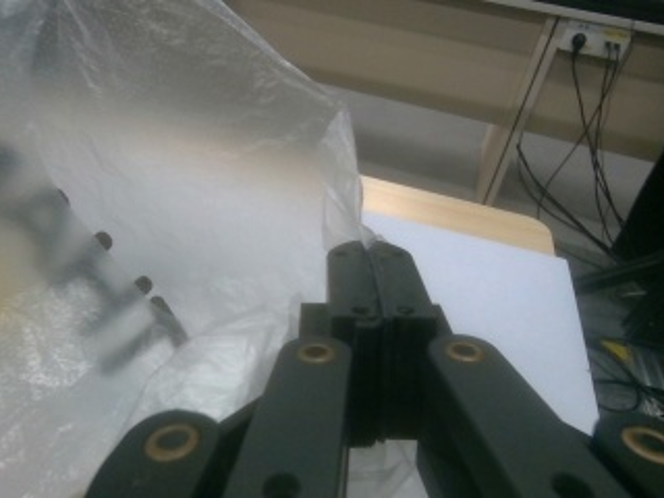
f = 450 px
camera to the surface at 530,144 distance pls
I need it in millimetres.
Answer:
1909
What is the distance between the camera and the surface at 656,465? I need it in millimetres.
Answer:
50
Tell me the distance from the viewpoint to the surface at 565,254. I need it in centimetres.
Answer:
154.6
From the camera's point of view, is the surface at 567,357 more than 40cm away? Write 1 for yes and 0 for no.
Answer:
0
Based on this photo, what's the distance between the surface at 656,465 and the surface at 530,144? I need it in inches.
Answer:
81.7
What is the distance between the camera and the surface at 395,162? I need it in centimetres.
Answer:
192.3
